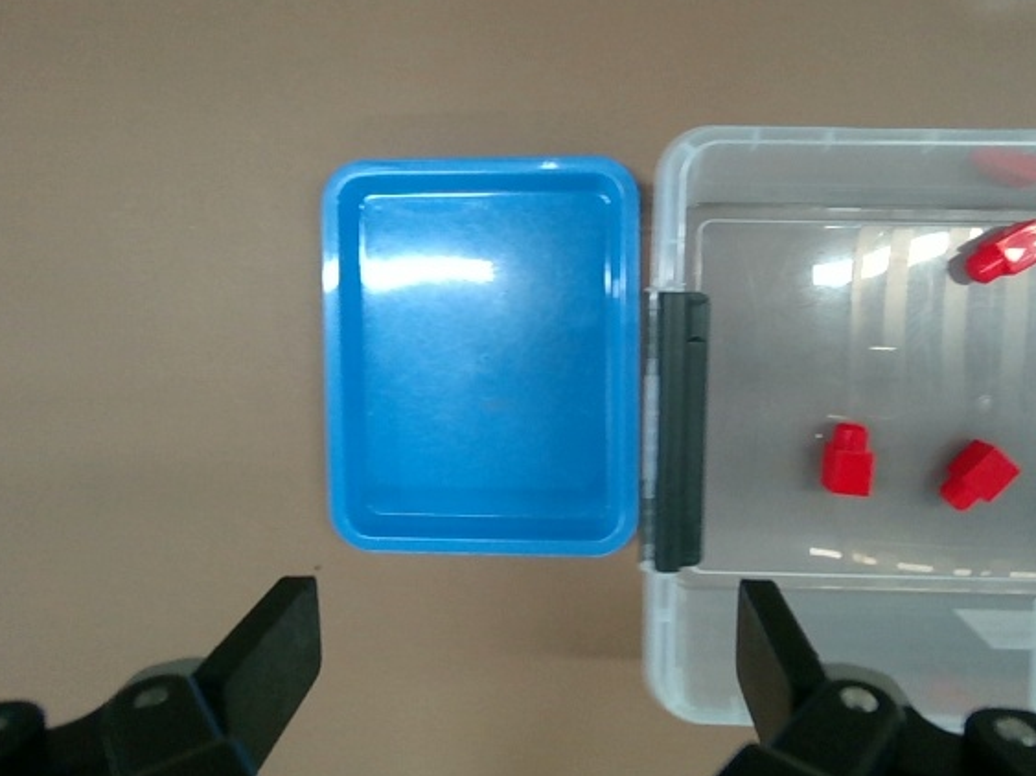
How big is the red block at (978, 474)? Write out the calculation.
True size ≈ 5.8 cm
Edge pixels: (949, 504), (1000, 453)
Size in the image = √((1000 − 949)² + (504 − 453)²) = 72 px
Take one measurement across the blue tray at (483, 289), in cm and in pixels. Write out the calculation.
True size ≈ 33.0 cm
Edge pixels: (480, 160), (480, 552)
Size in the image = 552 − 160 = 392 px
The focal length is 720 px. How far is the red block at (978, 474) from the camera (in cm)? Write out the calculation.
Distance = focal length × true size / size in the image = 720 × 5.8 / 72 = 58.0 cm
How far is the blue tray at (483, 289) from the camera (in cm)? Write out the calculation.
Distance = focal length × true size / size in the image = 720 × 33.0 / 392 = 60.6 cm
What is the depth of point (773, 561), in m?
0.624
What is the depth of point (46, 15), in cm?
62.0
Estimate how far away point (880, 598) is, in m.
0.618
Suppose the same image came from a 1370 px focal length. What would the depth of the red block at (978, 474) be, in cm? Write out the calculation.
Distance = focal length × true size / size in the image = 1370 × 5.8 / 72 = 110.4 cm
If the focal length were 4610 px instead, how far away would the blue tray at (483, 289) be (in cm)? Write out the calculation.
Distance = focal length × true size / size in the image = 4610 × 33.0 / 392 = 388.1 cm
